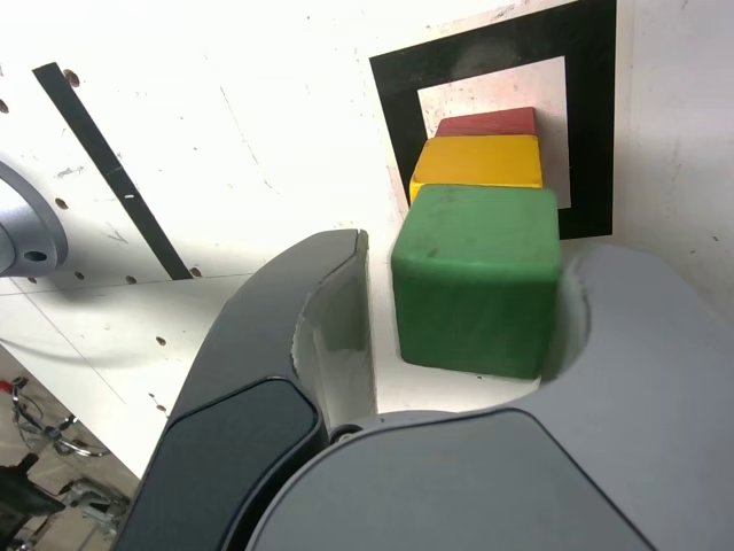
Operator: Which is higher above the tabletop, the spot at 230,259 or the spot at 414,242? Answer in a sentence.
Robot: The spot at 414,242 is higher.
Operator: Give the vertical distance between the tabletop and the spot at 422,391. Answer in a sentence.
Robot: Its height is 0.0 cm.
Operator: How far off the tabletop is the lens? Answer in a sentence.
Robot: The camera is at 20.9 cm.
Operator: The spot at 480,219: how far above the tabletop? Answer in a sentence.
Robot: Its height is 10.1 cm.
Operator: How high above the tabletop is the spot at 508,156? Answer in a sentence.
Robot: It's 5.9 cm up.
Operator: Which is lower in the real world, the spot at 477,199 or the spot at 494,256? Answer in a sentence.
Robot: It's the spot at 477,199.
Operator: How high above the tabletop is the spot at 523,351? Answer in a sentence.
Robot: Its height is 12.3 cm.
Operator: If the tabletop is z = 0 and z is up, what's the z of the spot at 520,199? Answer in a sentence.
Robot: It's 9.1 cm up.
